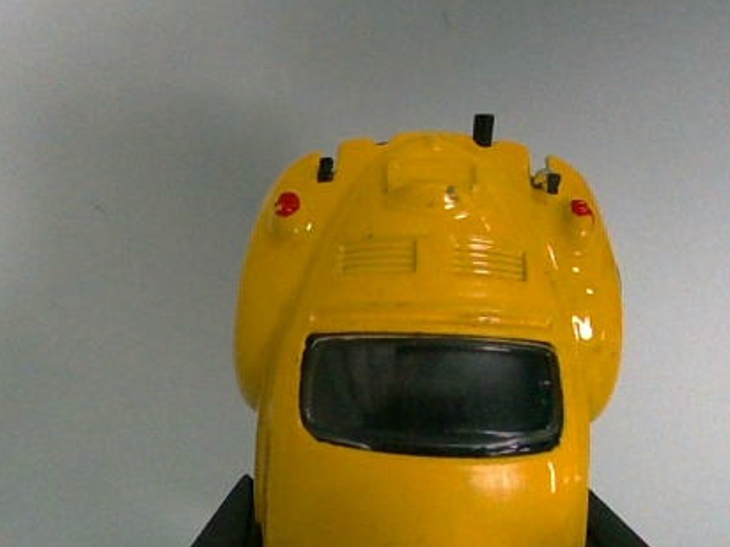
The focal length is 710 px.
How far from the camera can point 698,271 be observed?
179 mm

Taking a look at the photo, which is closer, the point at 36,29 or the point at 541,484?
the point at 541,484

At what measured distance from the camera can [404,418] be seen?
73 mm

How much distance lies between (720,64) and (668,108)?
0.016 metres

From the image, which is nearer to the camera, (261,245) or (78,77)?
(261,245)

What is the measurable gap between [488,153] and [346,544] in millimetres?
48

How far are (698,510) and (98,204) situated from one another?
176 millimetres

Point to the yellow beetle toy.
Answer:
[424,485]

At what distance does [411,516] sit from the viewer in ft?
0.230

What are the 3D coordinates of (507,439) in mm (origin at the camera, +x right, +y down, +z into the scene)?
(15, 17, 72)

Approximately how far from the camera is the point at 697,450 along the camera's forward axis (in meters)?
0.180

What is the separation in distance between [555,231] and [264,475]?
0.044m

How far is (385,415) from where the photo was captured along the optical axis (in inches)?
2.87

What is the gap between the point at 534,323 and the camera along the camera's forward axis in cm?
7.6

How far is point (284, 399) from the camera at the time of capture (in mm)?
75

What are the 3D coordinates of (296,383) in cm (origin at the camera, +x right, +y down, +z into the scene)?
(-0.7, 1.2, 7.5)

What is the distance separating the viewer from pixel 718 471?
0.590 ft
